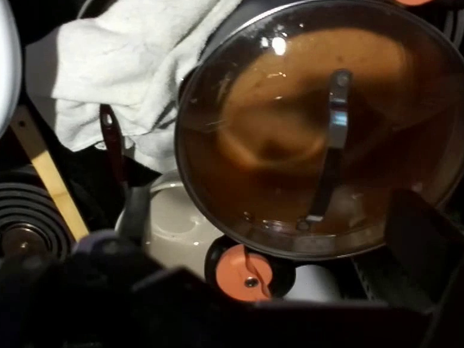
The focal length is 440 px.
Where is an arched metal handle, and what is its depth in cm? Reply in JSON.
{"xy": [338, 112], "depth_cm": 28.9}
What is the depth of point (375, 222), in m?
0.404
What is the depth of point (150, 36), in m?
0.382
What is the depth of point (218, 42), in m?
0.335
